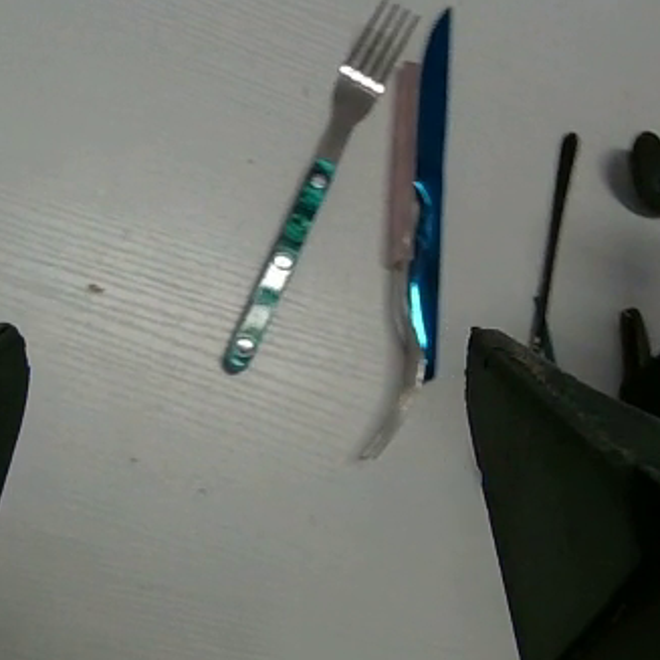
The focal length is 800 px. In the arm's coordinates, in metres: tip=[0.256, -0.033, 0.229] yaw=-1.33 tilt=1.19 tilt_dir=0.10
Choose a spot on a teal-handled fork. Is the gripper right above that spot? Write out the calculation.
Teal-handled fork: at (303, 202)
Spot straight below the gripper: (99, 424)
Error right in the picture ≈ 0.092 m
Error up in the picture ≈ 0.109 m
Picture right, in the arm's axes = (cos(yaw), sin(yaw)) = (cos(-1.33), sin(-1.33)) = (0.238, -0.971)
Picture up, in the arm's axes = (-sin(yaw), cos(yaw)) = (0.971, 0.238)
Move = error right · picture right + error up · picture up = 0.092 · (0.238, -0.971) + 0.109 · (0.971, 0.238) = (0.128, -0.063) m
New position = tip + move = (0.256, -0.033) + (0.128, -0.063) = (0.384, -0.096) m
Length of the move = √(0.128² + (-0.063)²) = 0.143 m
Lined up (within 0.02 m)? 0.143 ≥ 0.02, so no
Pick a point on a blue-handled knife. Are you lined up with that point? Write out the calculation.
Blue-handled knife: at (432, 186)
Spot straight below the gripper: (99, 424)
Error right in the picture ≈ 0.167 m
Error up in the picture ≈ 0.128 m
Picture right, in the arm's axes = (cos(yaw), sin(yaw)) = (cos(-1.33), sin(-1.33)) = (0.238, -0.971)
Picture up, in the arm's axes = (-sin(yaw), cos(yaw)) = (0.971, 0.238)
Move = error right · picture right + error up · picture up = 0.167 · (0.238, -0.971) + 0.128 · (0.971, 0.238) = (0.164, -0.132) m
New position = tip + move = (0.256, -0.033) + (0.164, -0.132) = (0.420, -0.165) m
Length of the move = √(0.164² + (-0.132)²) = 0.211 m
Lined up (within 0.02 m)? 0.211 ≥ 0.02, so no
